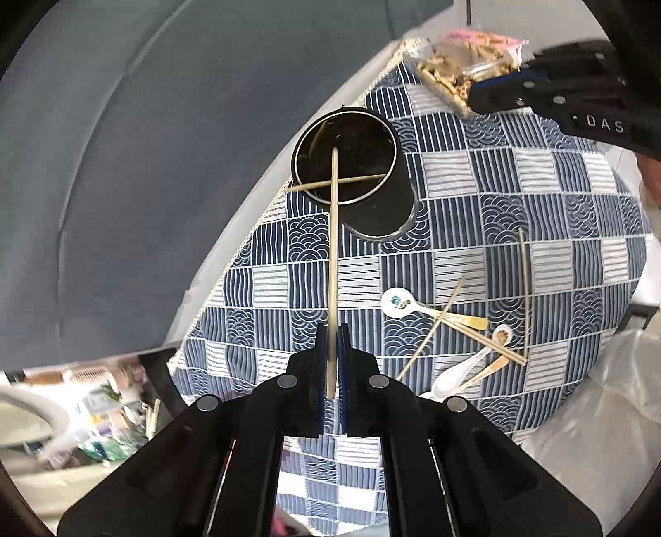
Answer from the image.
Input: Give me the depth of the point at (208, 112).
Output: About 259 millimetres.
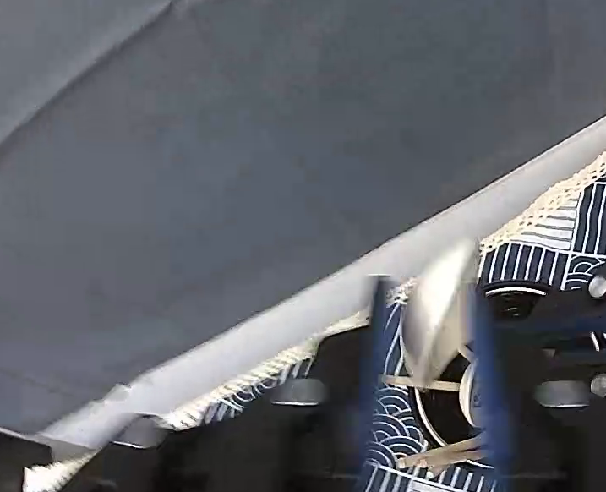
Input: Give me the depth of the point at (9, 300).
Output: About 400 millimetres.
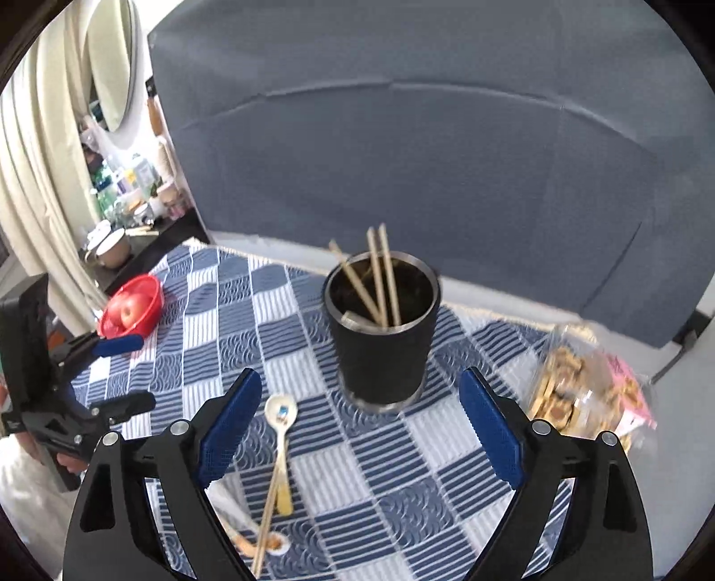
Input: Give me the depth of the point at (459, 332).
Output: About 384 millimetres.
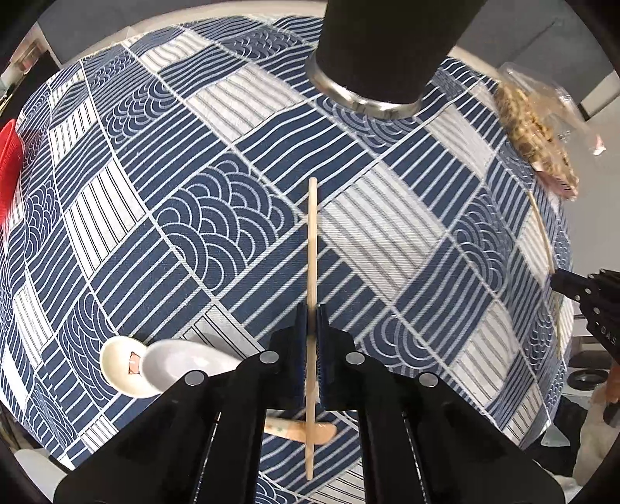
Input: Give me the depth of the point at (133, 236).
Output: About 129 millimetres.
